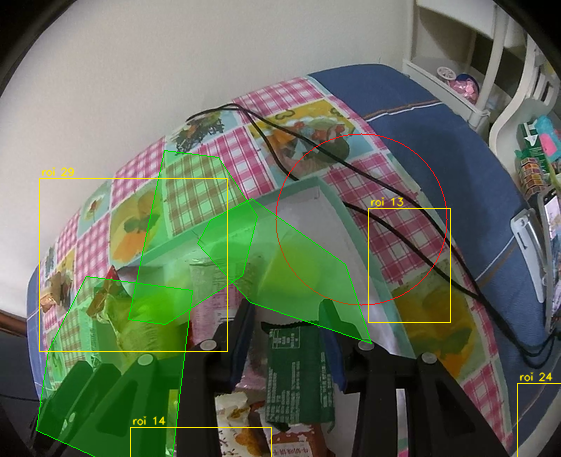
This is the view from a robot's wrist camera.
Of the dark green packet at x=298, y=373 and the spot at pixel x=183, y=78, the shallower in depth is the dark green packet at x=298, y=373.
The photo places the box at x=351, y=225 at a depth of 15.5 cm.
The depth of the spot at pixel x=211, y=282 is 14.9 cm.
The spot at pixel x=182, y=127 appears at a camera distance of 27.8 cm.
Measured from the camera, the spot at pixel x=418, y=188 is 18.0 cm away.
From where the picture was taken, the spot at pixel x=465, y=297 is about 13.8 cm away.
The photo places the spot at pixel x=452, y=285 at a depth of 14.4 cm.
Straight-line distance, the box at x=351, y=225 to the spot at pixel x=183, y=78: 32.0 cm.
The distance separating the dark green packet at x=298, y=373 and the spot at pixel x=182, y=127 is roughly 35.7 cm.
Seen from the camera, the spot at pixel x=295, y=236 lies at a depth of 18.3 cm.
